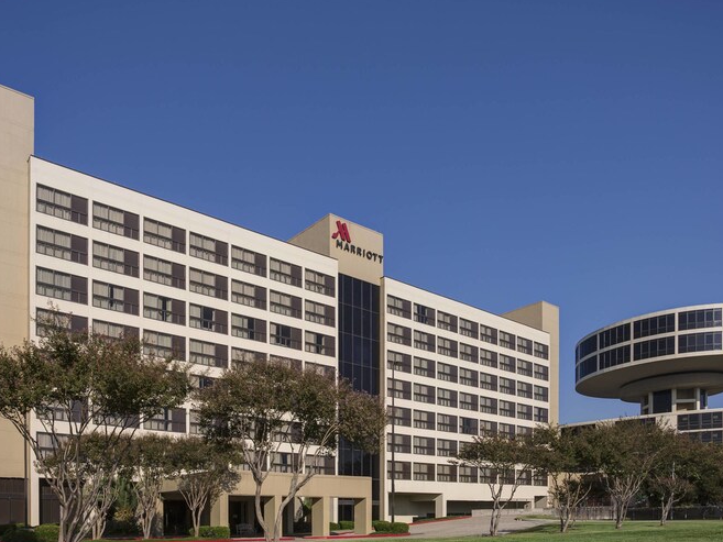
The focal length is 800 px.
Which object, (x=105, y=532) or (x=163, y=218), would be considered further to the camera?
(x=163, y=218)

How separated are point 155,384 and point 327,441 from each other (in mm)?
20539

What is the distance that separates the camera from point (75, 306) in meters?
61.9

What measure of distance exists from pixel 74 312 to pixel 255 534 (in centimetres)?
2205

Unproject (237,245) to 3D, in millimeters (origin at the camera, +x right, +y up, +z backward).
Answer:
(-12062, 2446, -76459)

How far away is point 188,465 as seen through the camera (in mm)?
49409

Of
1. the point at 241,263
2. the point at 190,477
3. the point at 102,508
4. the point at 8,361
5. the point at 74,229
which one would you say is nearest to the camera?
the point at 8,361

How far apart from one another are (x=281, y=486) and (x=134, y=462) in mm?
13148

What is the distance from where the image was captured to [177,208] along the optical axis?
71468 mm

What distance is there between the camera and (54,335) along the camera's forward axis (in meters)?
28.2

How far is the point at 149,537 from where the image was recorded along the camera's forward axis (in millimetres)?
47637

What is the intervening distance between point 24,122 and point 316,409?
38863 mm

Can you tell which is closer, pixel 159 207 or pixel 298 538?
pixel 298 538

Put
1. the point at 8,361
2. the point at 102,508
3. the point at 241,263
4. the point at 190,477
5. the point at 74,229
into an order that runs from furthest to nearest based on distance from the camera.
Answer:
the point at 241,263
the point at 74,229
the point at 190,477
the point at 102,508
the point at 8,361

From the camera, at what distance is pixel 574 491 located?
5947 cm

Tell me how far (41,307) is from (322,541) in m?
31.8

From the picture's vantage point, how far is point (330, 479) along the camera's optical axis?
198 feet

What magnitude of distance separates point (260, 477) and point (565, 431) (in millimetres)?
30870

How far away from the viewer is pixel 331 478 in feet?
199

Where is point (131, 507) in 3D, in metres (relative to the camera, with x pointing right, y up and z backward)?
(-15.38, -15.80, -52.65)

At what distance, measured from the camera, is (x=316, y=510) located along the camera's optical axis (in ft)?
193

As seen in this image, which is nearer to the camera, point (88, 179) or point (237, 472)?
point (237, 472)

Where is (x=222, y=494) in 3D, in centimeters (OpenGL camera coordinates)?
(-964, -1548, -5491)
